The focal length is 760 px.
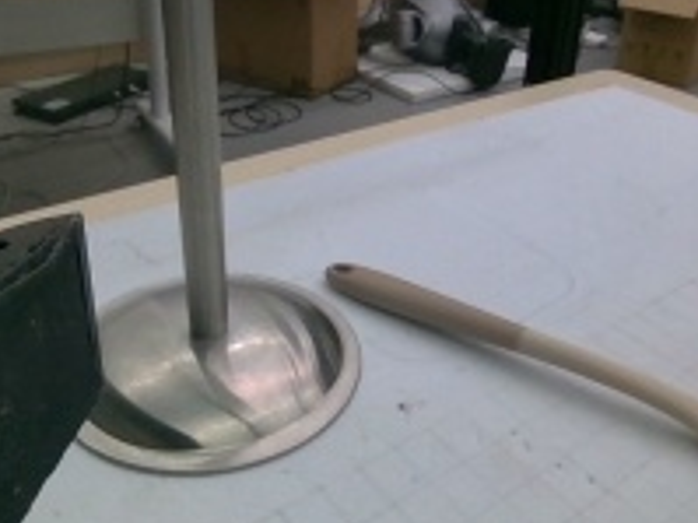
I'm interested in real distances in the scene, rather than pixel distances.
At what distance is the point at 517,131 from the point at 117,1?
1581 mm

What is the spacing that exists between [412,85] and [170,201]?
7.075 feet

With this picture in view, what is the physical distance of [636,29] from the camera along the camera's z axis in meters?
2.82

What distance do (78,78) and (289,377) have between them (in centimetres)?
232.1

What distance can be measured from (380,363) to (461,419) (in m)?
0.05

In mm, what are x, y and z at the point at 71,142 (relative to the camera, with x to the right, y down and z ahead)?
(-760, -330, 2102)

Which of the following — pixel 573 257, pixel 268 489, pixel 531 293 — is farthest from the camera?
pixel 573 257

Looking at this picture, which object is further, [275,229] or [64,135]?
[64,135]

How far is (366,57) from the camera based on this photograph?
110.02 inches

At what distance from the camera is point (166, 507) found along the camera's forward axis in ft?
1.03

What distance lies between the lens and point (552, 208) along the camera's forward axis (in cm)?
53.8

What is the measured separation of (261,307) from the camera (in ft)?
1.36

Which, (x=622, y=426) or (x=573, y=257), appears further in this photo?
(x=573, y=257)

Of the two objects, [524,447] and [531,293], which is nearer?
[524,447]

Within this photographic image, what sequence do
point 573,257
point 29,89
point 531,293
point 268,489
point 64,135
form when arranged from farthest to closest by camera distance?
point 29,89 → point 64,135 → point 573,257 → point 531,293 → point 268,489

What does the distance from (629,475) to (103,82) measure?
2328 millimetres

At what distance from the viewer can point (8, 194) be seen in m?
1.83

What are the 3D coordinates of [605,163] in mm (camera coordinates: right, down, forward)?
(209, -80, 609)

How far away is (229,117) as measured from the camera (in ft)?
7.62

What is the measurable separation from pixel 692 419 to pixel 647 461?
0.104 feet

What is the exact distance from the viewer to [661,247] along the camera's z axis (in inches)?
19.48

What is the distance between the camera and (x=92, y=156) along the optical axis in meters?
2.04

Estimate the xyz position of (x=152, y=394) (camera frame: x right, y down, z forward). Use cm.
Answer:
(-8.9, 6.0, 35.7)
